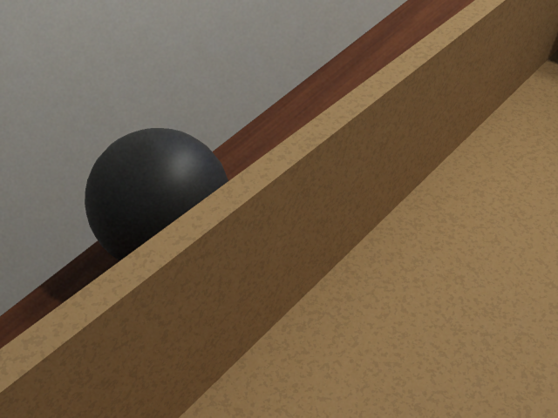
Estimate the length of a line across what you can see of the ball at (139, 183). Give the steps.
Physical size ~ 5.1 cm
Opposite edges: (89, 221), (198, 141)
Size in the image = sqrt((198 - 89)**2 + (221 - 141)**2) = 135 px
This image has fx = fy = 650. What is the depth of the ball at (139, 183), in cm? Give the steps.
Depth = focal length * physical size / size in the image = 650 * 5.1 / 135 = 24.6 cm
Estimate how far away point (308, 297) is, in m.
0.255
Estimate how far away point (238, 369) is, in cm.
23.1
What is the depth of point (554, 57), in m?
0.388
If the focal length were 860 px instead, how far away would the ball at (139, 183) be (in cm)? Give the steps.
Depth = focal length * physical size / size in the image = 860 * 5.1 / 135 = 32.5 cm
